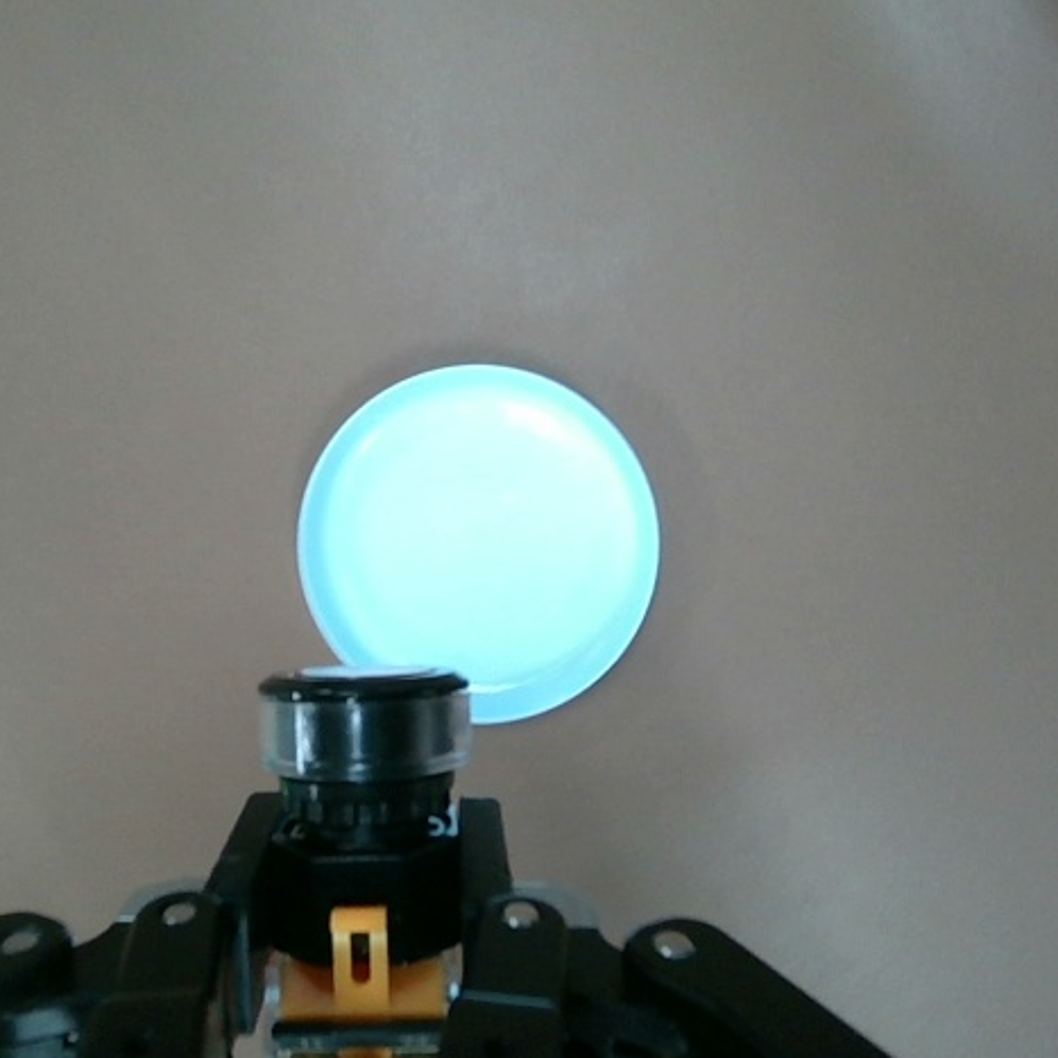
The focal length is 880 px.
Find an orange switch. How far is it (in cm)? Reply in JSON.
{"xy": [365, 773], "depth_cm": 13.4}
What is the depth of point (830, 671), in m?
0.454
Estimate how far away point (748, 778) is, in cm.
46.5
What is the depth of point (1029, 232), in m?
0.422
